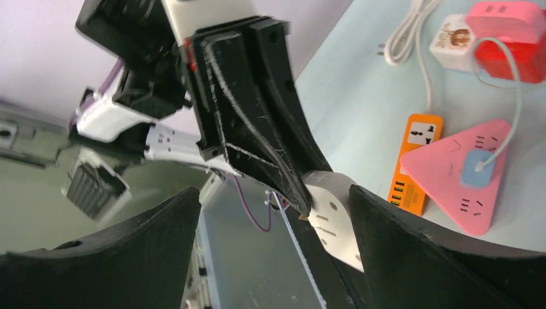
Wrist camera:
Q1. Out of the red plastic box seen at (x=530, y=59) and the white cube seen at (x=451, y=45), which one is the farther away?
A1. white cube

